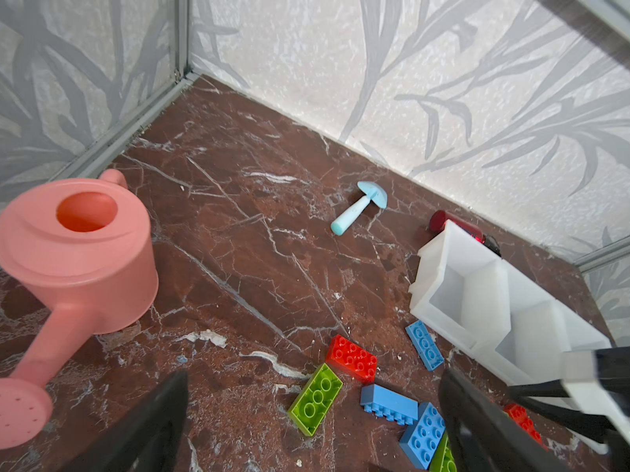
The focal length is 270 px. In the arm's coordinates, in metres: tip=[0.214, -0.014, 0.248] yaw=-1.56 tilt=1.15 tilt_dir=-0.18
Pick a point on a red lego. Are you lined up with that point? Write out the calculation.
Red lego: pixel (349, 358)
Going straight down, the gripper lands at: (218, 429)
Offset right in the image ≈ 0.147 m
Offset up in the image ≈ 0.071 m
Image right, in the arm's axes = (cos(yaw), sin(yaw)) = (cos(-1.56), sin(-1.56)) = (0.011, -1.000)
Image up, in the arm's axes = (-sin(yaw), cos(yaw)) = (1.000, 0.011)
Move = offset right × image right + offset up × image up = 0.147 × (0.011, -1.000) + 0.071 × (1.000, 0.011) = (0.073, -0.146) m
Target = tip + move = (0.214, -0.014) + (0.073, -0.146) = (0.287, -0.160) m
Distance to move = √(0.073² + (-0.146)²) = 0.163 m
Lined up (within 0.02 m)? 0.163 ≥ 0.02, so no
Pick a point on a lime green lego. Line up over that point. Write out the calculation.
Lime green lego: pixel (312, 404)
Going straight down, the gripper lands at: (218, 429)
Offset right in the image ≈ 0.095 m
Offset up in the image ≈ 0.022 m
Image right, in the arm's axes = (cos(yaw), sin(yaw)) = (cos(-1.56), sin(-1.56)) = (0.011, -1.000)
Image up, in the arm's axes = (-sin(yaw), cos(yaw)) = (1.000, 0.011)
Move = offset right × image right + offset up × image up = 0.095 × (0.011, -1.000) + 0.022 × (1.000, 0.011) = (0.023, -0.095) m
Target = tip + move = (0.214, -0.014) + (0.023, -0.095) = (0.237, -0.109) m
Distance to move = √(0.023² + (-0.095)²) = 0.098 m
Already lined up (within 0.02 m)? 0.098 ≥ 0.02, so no
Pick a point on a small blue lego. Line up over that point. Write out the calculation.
Small blue lego: pixel (417, 331)
Going straight down, the gripper lands at: (218, 429)
Offset right in the image ≈ 0.278 m
Offset up in the image ≈ 0.120 m
Image right, in the arm's axes = (cos(yaw), sin(yaw)) = (cos(-1.56), sin(-1.56)) = (0.011, -1.000)
Image up, in the arm's axes = (-sin(yaw), cos(yaw)) = (1.000, 0.011)
Move = offset right × image right + offset up × image up = 0.278 × (0.011, -1.000) + 0.120 × (1.000, 0.011) = (0.123, -0.277) m
Target = tip + move = (0.214, -0.014) + (0.123, -0.277) = (0.337, -0.291) m
Distance to move = √(0.123² + (-0.277)²) = 0.303 m
Already lined up (within 0.02 m)? 0.303 ≥ 0.02, so no
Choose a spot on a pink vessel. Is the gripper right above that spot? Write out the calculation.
Pink vessel: pixel (71, 240)
Going straight down, the gripper lands at: (218, 429)
Offset right in the image ≈ -0.143 m
Offset up in the image ≈ 0.104 m
Image right, in the arm's axes = (cos(yaw), sin(yaw)) = (cos(-1.56), sin(-1.56)) = (0.011, -1.000)
Image up, in the arm's axes = (-sin(yaw), cos(yaw)) = (1.000, 0.011)
Move = offset right × image right + offset up × image up = -0.143 × (0.011, -1.000) + 0.104 × (1.000, 0.011) = (0.102, 0.144) m
Target = tip + move = (0.214, -0.014) + (0.102, 0.144) = (0.316, 0.130) m
Distance to move = √(0.102² + 0.144²) = 0.176 m
Lined up (within 0.02 m)? 0.176 ≥ 0.02, so no
